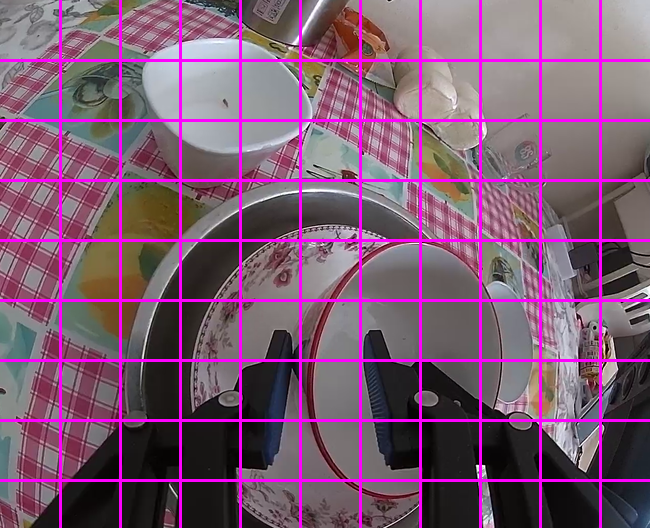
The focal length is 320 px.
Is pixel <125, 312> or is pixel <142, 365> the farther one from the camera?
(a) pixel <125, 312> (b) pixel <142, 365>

a

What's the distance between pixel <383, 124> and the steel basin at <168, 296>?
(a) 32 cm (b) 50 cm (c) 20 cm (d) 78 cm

a

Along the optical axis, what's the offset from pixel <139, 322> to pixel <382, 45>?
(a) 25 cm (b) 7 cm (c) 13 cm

a

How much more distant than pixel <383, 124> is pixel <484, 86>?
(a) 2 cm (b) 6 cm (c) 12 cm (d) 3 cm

c

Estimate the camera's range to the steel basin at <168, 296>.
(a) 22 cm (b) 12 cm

b

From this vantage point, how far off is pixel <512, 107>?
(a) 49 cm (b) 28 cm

a

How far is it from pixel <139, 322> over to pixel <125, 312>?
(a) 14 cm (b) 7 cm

b

